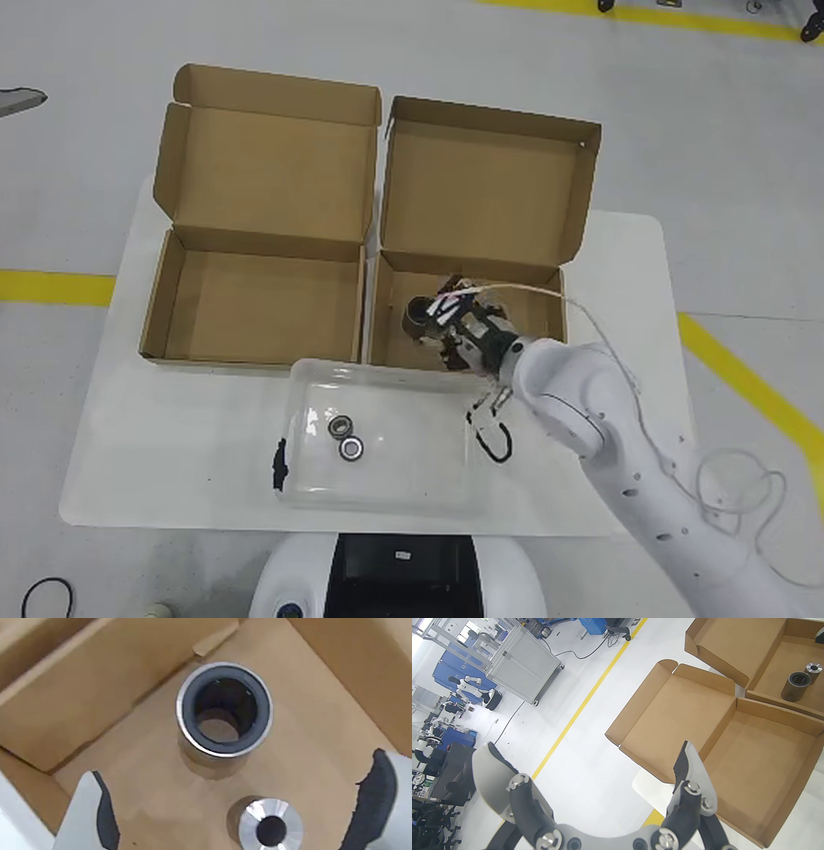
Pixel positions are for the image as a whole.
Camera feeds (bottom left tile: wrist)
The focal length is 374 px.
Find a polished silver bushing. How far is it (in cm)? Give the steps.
Location: (251, 841)
Endpoints: (236, 831), (303, 831)
Span in pixels = 303 − 236 = 67 px
Physical span ≈ 3.8 cm
Depth = focal length × physical span / span in pixels = 374 × 3.8 / 67 = 21.2 cm
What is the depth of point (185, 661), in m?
0.256
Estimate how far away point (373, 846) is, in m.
0.089
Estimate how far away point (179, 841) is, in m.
0.255
